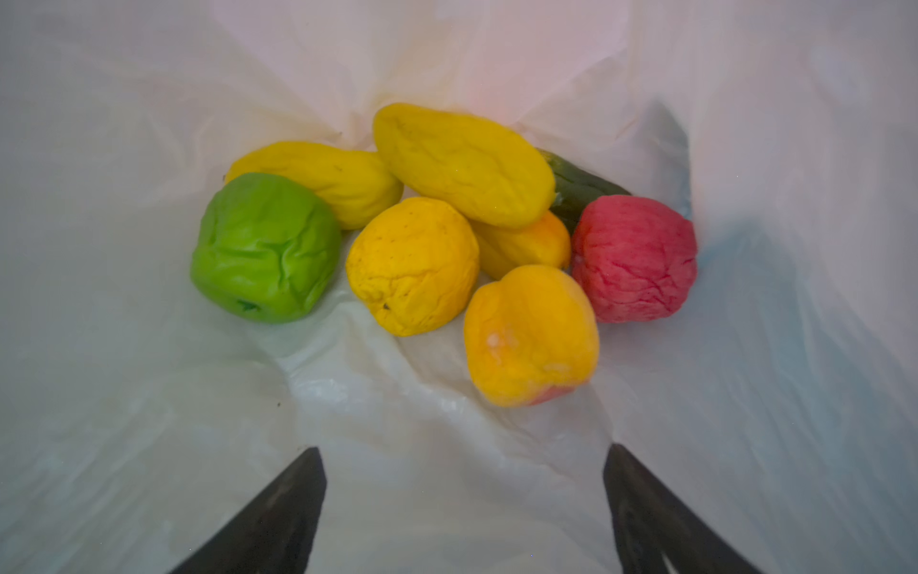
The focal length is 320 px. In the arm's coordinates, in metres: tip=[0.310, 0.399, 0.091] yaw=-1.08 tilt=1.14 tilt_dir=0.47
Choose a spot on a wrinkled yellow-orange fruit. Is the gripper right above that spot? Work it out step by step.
Wrinkled yellow-orange fruit: pixel (530, 321)
Where the gripper would land: (453, 498)
Error right in the picture ≈ 0.033 m
Error up in the picture ≈ 0.056 m
Picture right, in the arm's axes = (cos(yaw), sin(yaw)) = (cos(-1.08), sin(-1.08)) = (0.471, -0.882)
Picture up, in the arm's axes = (-sin(yaw), cos(yaw)) = (0.882, 0.471)
Move = error right × picture right + error up × picture up = 0.033 × (0.471, -0.882) + 0.056 × (0.882, 0.471) = (0.065, -0.003) m
Goal = tip + move = (0.310, 0.399) + (0.065, -0.003) = (0.375, 0.396) m
Distance to move = √(0.065² + (-0.003)²) = 0.065 m
Lined up (within 0.02 m)? 0.065 ≥ 0.02, so no
